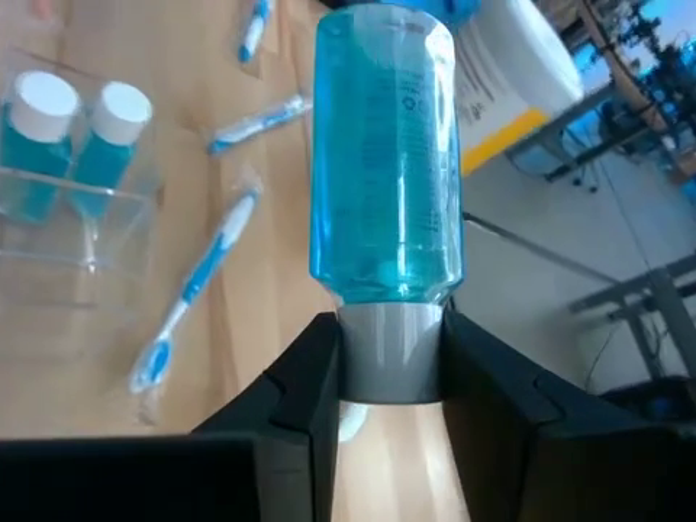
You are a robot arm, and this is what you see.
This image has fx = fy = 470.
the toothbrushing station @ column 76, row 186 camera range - 10 in.
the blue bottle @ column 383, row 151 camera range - 4 in.
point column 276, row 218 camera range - 15 in.
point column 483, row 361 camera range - 3 in.
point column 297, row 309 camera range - 14 in.
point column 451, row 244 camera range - 4 in.
